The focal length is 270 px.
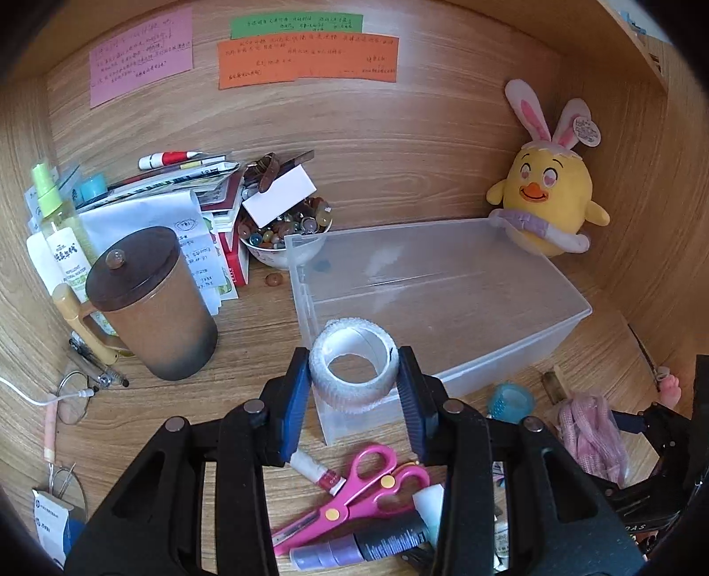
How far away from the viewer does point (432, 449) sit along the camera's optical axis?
2.54 inches

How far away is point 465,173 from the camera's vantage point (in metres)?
0.38

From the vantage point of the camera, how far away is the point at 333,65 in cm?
23.4

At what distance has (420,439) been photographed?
6.8 centimetres

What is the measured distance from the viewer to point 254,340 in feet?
0.81

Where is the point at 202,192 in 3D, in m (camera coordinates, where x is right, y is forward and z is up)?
(-0.122, 0.186, 0.075)

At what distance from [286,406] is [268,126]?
0.999 ft

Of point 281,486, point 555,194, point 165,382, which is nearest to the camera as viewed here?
point 281,486

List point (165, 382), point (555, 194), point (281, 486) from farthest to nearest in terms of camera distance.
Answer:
point (555, 194) → point (165, 382) → point (281, 486)

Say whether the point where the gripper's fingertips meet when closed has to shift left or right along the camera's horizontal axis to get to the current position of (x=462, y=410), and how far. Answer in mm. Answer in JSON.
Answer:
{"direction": "right", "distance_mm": 33}

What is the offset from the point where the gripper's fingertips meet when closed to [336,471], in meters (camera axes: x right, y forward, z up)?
(-0.013, 0.033, -0.099)

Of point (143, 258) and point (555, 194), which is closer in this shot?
point (143, 258)

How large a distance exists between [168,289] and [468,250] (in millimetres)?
312

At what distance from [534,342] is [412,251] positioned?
0.527ft

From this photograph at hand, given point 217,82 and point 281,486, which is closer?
point 281,486

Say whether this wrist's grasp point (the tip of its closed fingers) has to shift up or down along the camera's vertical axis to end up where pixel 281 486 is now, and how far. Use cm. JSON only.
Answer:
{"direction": "down", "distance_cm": 10.8}

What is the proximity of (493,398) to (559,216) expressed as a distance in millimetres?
267

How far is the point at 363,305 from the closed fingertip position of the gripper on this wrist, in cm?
15.2

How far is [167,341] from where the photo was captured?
0.17 metres

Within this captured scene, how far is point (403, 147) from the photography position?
330mm

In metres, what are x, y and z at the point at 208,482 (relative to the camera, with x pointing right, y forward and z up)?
(-0.110, 0.143, -0.148)

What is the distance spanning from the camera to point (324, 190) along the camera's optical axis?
1.128 ft

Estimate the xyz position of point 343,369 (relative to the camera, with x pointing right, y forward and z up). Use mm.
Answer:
(-9, 229, -72)

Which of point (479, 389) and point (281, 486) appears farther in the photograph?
point (479, 389)

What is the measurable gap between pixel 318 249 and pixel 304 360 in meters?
0.16

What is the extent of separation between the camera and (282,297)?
288 millimetres

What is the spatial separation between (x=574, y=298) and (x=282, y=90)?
15.00 inches
